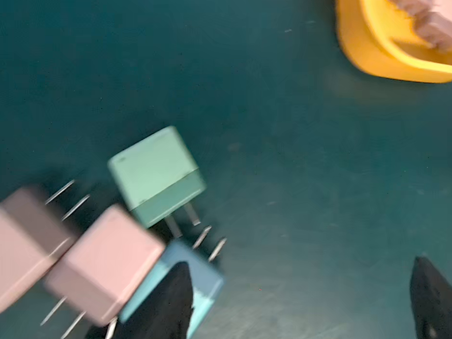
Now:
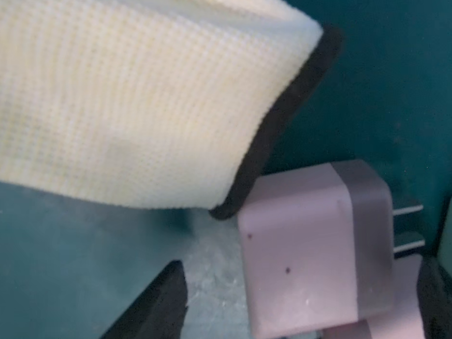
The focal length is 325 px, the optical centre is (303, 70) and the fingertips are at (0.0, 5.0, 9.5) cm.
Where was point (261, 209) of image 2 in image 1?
out of view
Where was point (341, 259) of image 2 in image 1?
[16, 239]
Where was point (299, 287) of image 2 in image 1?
out of view
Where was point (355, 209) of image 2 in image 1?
[6, 212]
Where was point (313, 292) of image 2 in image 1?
[11, 265]
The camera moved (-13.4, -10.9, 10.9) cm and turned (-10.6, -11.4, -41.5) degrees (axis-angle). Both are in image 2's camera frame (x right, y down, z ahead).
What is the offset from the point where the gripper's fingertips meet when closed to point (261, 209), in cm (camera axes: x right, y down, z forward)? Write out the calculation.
In image 1: out of view, so can't triangulate
Depth by eye ≈ 8.9 cm
Right of the camera ≈ -1.1 cm
Down from the camera ≈ 3.6 cm
Offset = (right, down, depth) - fingertips = (-1.1, 3.6, 8.9) - (0.0, 5.0, 9.5) = (-1.1, -1.4, -0.6) cm
Would the fingertips close on that exact spot? maybe
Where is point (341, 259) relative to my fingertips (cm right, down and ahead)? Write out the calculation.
In image 1: (16, 239)
Lens distortion: small
Corrected for the turn = (16, 239) rotated by (10.6, 11.4, 41.5) degrees = (103, -15)
Parallax in y = -15 - 259 = -274 px
Pixels from centre = -15 - 70 = -85 px
Depth = (focal length * move down - pixels from centre * move ahead) / parallax = (325 * (-10.9) - (-85) * 10.9) / (-274) = (-3542.5 - (-926.5)) / (-274) = -2616 / (-274) = 9.5 cm
Right of the camera ≈ 1.1 cm
Down from the camera ≈ 5.2 cm
Offset = (right, down, depth) - fingertips = (1.1, 5.2, 9.5) - (0.0, 5.0, 9.5) = (1.1, 0.2, 0.0) cm
Would the fingertips close on that exact spot? yes
